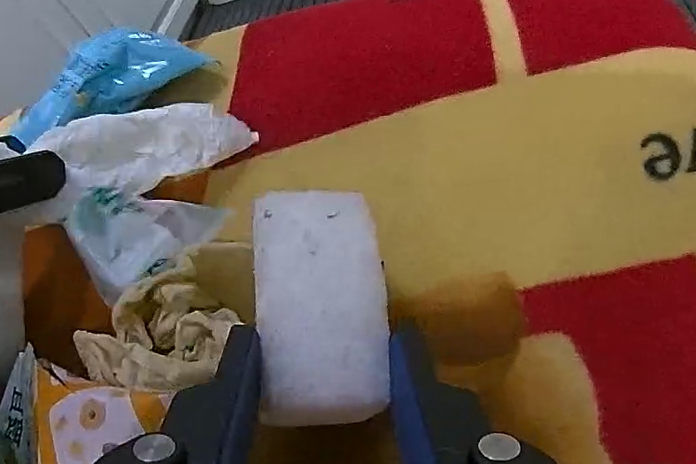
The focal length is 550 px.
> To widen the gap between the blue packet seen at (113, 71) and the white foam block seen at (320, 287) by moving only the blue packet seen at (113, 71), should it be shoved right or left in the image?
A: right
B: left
B: left
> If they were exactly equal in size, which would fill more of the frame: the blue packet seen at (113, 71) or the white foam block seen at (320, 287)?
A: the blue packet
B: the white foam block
B: the white foam block
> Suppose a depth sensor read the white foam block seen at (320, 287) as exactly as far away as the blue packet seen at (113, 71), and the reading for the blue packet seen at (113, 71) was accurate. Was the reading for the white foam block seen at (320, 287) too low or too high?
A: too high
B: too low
A: too high
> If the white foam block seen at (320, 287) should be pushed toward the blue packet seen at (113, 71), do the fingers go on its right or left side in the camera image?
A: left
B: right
B: right
